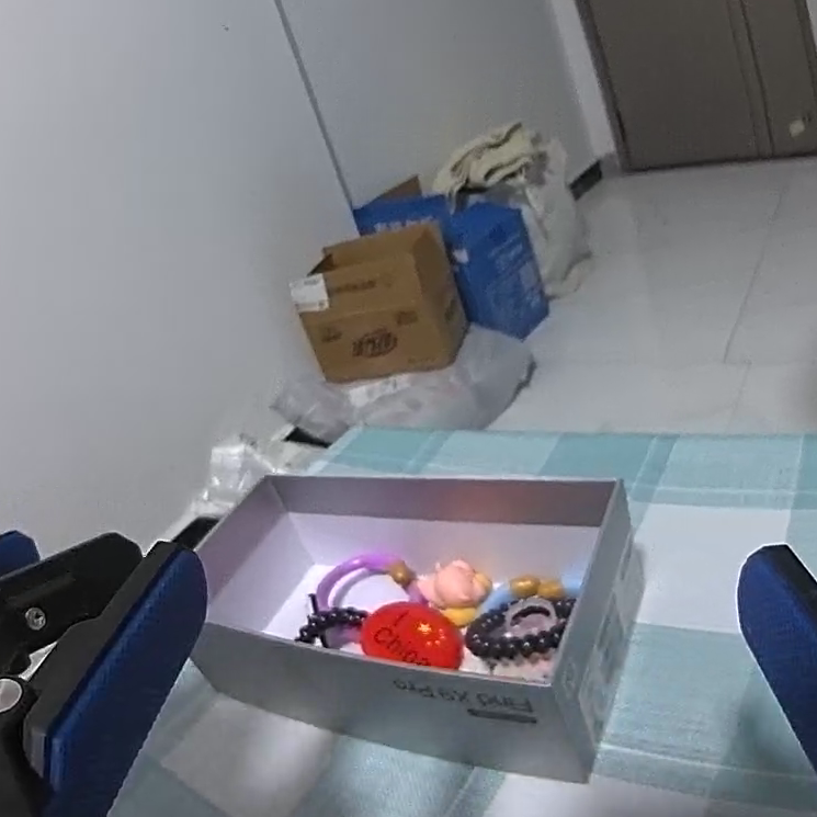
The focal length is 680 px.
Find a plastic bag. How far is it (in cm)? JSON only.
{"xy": [466, 394], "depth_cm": 118.2}
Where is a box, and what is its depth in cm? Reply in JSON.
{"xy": [265, 557], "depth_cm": 31.5}
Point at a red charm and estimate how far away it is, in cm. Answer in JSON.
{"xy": [405, 632], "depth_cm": 25.9}
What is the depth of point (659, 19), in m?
2.17
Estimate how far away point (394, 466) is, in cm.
41.3
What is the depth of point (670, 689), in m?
0.22
